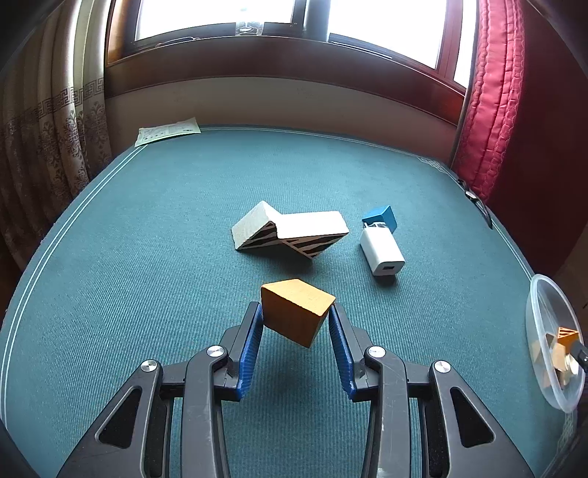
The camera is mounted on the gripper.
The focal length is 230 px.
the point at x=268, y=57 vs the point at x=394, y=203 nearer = The point at x=394, y=203.
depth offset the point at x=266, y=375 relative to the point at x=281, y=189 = -0.15 m.
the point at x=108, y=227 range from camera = 0.19 m.
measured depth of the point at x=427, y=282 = 0.19 m.
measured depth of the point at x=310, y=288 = 0.11 m.
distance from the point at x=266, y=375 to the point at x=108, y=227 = 0.23 m.
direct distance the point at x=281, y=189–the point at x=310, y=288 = 0.19 m.
